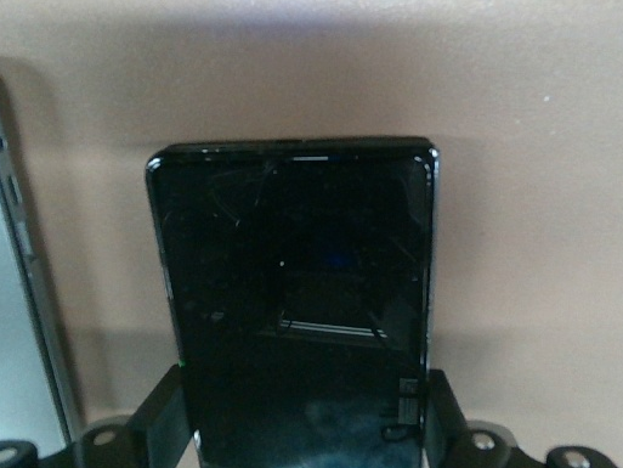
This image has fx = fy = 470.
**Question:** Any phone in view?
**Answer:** yes

